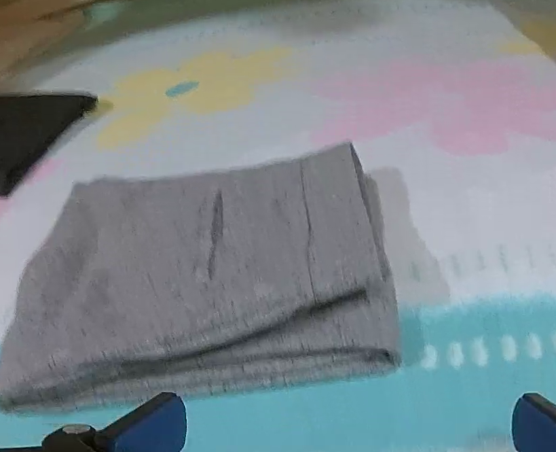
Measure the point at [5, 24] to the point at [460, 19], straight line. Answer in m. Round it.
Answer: Estimated: 1.22 meters.
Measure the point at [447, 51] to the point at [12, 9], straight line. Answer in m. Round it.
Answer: Estimated: 1.24 meters.
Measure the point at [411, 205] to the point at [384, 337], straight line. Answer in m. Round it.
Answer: Estimated: 0.13 meters.
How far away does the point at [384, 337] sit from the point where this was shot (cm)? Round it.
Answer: 27 centimeters, roughly.
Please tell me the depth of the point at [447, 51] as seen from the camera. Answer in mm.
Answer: Somewhere near 580 millimeters.
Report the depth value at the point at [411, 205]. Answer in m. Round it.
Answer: 0.36 meters, roughly.
